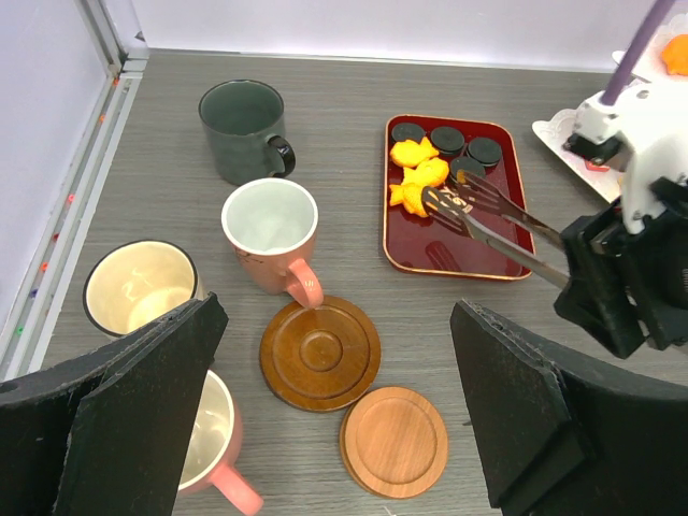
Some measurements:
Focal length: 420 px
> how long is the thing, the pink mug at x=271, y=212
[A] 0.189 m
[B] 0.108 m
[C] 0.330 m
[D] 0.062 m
B
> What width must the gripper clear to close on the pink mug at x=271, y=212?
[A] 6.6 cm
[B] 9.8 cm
A
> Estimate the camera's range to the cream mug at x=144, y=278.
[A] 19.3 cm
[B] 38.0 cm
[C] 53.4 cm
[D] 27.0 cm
B
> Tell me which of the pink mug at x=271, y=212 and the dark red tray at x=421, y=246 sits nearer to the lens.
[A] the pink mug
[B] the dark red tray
A
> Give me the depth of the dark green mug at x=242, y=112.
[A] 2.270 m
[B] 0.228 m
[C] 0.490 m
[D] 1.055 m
C
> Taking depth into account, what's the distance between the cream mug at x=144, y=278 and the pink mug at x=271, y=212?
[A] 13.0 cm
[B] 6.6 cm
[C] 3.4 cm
A
